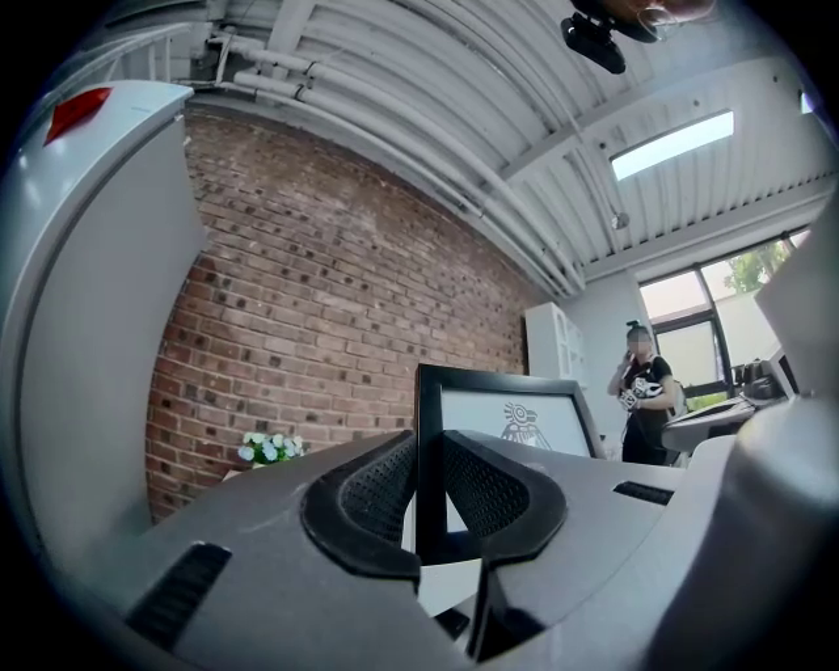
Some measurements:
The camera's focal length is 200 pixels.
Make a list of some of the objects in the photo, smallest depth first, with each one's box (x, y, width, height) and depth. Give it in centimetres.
white flower bouquet: [239, 432, 66, 35], 42.5 cm
white shelf cabinet: [526, 303, 61, 86], 134.2 cm

